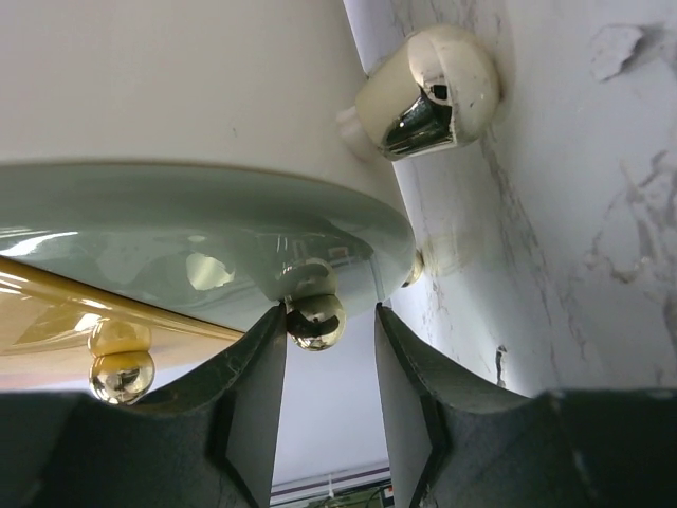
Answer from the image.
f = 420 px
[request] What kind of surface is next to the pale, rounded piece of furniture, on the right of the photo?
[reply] A white surface with grey marble-like veins is next to it.
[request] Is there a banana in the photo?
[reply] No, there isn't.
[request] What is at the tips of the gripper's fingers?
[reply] A shiny round gold knob.
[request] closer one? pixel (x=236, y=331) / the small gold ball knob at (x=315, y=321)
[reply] the small gold ball knob at (x=315, y=321)
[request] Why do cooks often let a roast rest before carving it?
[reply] Resting helps the meat keep more of its juices when it is cut.
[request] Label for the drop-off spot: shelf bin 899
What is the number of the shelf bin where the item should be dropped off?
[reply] The item should go in shelf bin 899.
